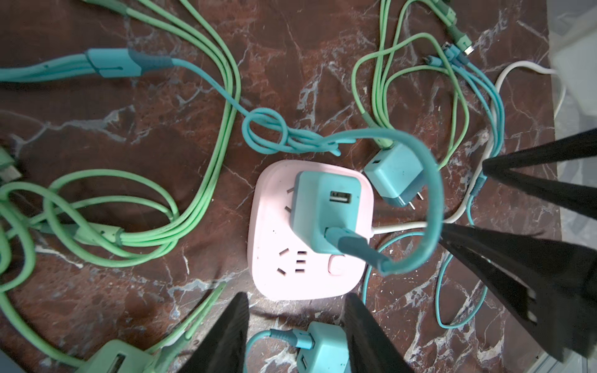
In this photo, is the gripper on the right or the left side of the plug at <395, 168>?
Left.
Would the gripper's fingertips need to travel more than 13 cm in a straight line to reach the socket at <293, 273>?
No.
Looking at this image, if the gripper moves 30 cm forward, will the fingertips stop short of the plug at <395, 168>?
No.
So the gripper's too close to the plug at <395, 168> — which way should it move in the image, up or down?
Down.
